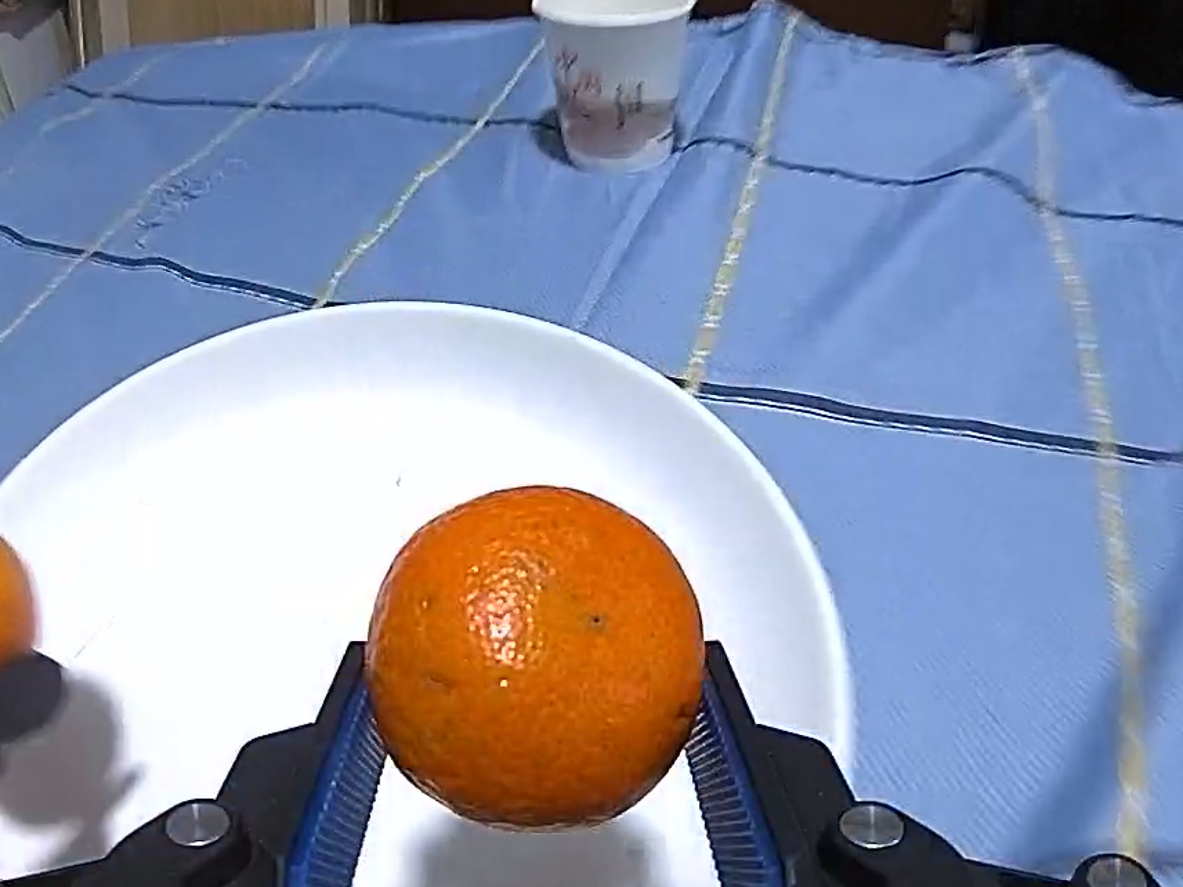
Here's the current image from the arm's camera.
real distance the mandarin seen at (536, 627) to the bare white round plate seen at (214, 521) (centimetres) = 19.0
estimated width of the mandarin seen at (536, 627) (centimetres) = 4.3
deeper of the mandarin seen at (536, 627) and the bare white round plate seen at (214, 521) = bare white round plate
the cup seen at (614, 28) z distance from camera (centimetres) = 33.2
